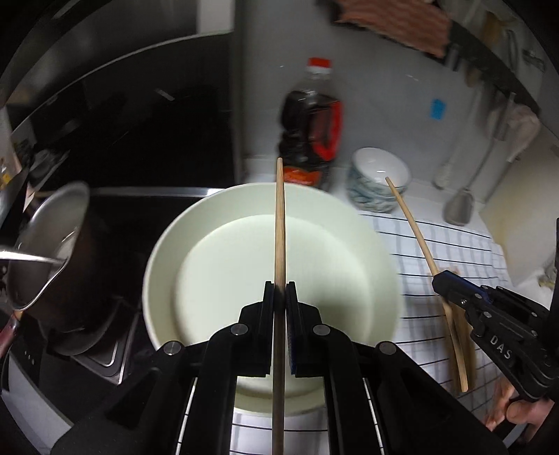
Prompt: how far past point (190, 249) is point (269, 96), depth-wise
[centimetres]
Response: 4.6 centimetres behind.

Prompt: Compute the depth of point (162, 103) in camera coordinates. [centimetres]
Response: That's 26.0 centimetres.

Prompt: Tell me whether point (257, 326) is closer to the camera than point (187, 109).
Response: Yes.

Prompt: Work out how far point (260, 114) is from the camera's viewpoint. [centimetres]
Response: It's about 36.2 centimetres away.

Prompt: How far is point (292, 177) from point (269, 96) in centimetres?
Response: roughly 16.3 centimetres

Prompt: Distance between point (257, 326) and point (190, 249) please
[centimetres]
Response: Around 23.6 centimetres.

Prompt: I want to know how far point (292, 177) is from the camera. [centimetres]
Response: 33.8 centimetres from the camera.

